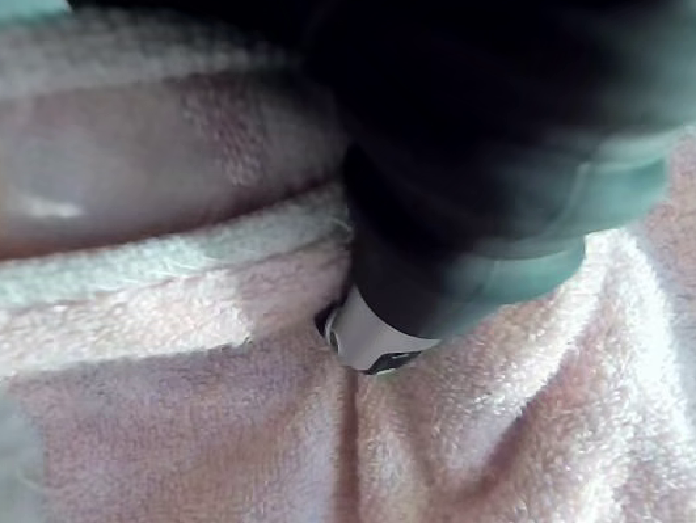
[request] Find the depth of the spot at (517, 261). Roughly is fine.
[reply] 8 centimeters
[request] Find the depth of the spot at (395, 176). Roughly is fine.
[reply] 7 centimeters
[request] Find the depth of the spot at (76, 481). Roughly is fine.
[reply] 12 centimeters
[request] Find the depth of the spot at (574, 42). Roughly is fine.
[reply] 5 centimeters
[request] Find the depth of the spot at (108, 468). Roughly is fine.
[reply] 11 centimeters
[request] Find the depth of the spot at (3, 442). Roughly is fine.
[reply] 14 centimeters
